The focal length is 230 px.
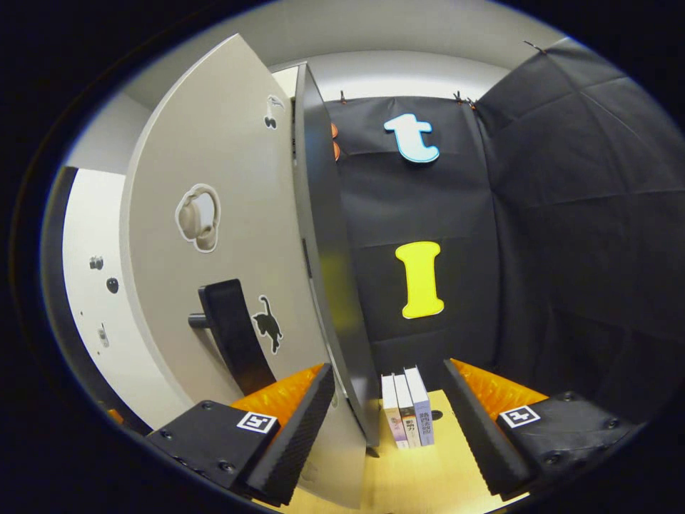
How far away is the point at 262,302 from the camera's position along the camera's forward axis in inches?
7.89

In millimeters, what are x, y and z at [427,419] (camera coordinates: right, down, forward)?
(157, 384, 333)

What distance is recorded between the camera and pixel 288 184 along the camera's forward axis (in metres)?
0.297

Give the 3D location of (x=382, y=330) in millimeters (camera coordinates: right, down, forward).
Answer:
(136, 293, 758)

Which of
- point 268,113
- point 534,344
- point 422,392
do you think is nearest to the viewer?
point 268,113

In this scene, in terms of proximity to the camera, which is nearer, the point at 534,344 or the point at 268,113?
the point at 268,113

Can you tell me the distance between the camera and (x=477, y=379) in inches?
3.60

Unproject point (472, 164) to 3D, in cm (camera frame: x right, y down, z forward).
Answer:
(52.5, -45.1, 76.8)

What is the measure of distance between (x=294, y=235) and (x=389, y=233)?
0.525m

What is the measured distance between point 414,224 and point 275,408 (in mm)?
775

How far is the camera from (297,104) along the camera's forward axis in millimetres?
318

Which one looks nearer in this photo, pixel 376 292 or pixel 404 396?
pixel 404 396

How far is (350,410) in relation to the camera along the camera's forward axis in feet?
1.060

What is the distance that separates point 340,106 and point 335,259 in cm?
85.6

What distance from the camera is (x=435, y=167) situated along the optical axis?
77.5 centimetres

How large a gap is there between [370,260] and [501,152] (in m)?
0.709

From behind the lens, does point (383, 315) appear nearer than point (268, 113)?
No

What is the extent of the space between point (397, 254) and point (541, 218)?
51.9 centimetres

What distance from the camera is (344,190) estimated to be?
77.7cm

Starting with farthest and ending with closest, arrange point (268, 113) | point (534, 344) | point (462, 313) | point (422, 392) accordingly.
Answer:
point (462, 313)
point (534, 344)
point (422, 392)
point (268, 113)

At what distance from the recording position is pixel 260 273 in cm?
20.9

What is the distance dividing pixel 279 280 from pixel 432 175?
771 mm

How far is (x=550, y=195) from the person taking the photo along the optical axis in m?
0.444
